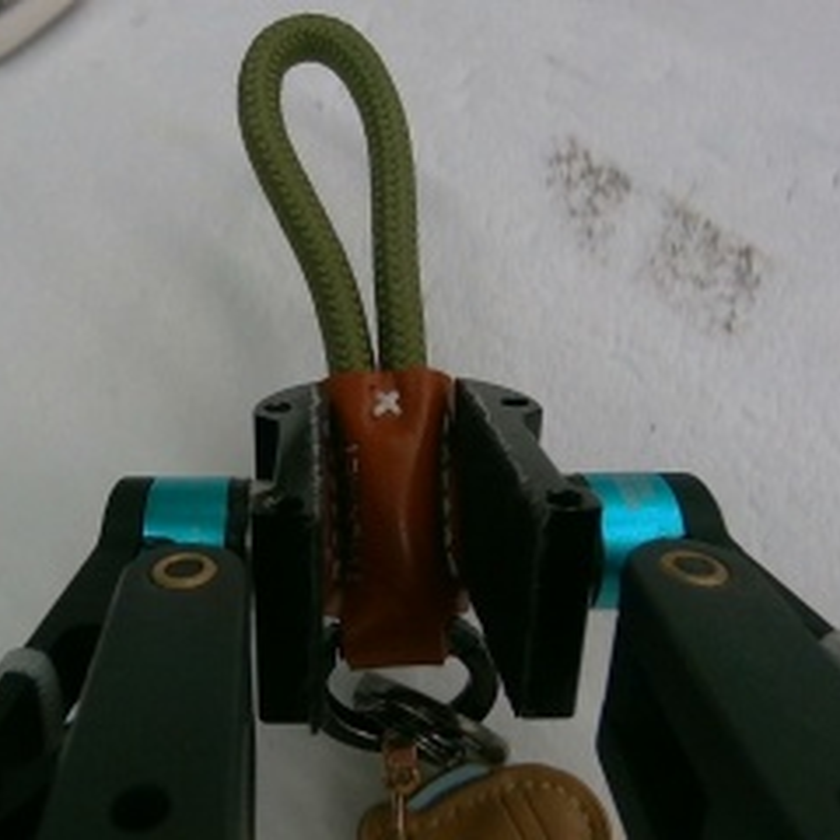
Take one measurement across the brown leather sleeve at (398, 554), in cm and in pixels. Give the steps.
Actual span ≈ 3.9 cm
Opposite edges: (389, 373), (404, 663)
Span in pixels = √((404 − 389)² + (663 − 373)²) = 290 px
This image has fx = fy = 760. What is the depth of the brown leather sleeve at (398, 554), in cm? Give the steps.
Distance = focal length × actual span ÷ span in pixels = 760 × 3.9 ÷ 290 = 10.2 cm
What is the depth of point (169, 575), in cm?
7.0
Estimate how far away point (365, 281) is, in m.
0.156
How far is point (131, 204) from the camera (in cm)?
16.6
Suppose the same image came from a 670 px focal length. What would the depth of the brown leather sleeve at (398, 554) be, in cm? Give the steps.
Distance = focal length × actual span ÷ span in pixels = 670 × 3.9 ÷ 290 = 9.0 cm
